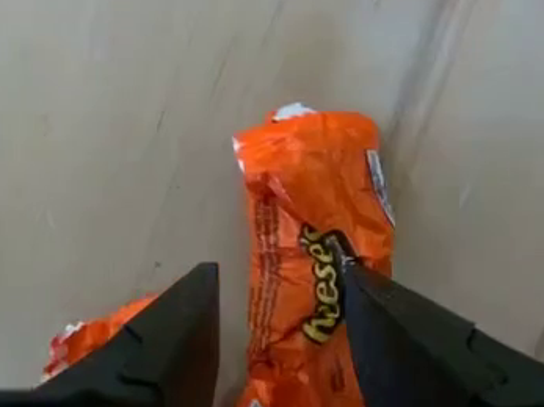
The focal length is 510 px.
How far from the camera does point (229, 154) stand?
0.123 meters

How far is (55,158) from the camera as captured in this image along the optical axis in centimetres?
12.3

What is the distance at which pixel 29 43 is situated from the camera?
11.6 cm

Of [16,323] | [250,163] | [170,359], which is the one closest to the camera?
[170,359]

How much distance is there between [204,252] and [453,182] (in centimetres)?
6.3

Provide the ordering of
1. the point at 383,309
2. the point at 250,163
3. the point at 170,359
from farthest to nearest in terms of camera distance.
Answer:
1. the point at 250,163
2. the point at 383,309
3. the point at 170,359

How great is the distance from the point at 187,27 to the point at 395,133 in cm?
5.5

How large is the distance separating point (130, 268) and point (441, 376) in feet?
0.278

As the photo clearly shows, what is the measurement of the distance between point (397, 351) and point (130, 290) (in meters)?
0.075

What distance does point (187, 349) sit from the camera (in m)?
0.069

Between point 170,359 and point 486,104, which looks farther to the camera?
point 486,104

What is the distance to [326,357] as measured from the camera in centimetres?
11.5

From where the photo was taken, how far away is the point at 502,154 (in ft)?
0.406

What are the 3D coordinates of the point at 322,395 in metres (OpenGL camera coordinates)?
(0.011, -0.043, -0.115)

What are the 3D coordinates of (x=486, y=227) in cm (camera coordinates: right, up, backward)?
(5.2, -0.6, -12.8)

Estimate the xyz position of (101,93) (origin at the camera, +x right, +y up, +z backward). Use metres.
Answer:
(-0.041, 0.027, -0.119)

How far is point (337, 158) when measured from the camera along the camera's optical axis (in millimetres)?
111

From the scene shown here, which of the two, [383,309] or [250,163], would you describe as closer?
[383,309]

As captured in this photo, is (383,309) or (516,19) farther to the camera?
(516,19)

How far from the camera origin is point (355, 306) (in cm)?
9.9

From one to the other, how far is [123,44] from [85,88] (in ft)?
0.046

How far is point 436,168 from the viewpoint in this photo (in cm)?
12.4

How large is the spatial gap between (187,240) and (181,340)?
0.059 meters
